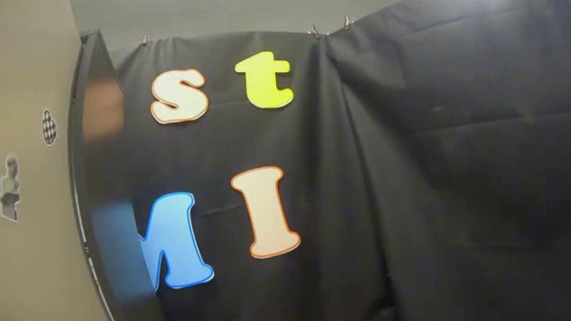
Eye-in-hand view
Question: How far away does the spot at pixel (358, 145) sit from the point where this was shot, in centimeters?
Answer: The z-distance from the camera to the spot at pixel (358, 145) is 94.0cm.

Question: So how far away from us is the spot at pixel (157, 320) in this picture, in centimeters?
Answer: The spot at pixel (157, 320) sits 44.6cm from the camera.

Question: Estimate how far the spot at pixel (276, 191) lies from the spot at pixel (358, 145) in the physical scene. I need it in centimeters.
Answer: The real-world distance between the spot at pixel (358, 145) and the spot at pixel (276, 191) is approximately 32.2cm.

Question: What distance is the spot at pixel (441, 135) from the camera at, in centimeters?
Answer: The distance from the camera to the spot at pixel (441, 135) is 71.4cm.

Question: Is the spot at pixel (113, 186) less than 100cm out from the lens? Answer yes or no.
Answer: yes

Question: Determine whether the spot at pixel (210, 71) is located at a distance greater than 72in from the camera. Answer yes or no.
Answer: no

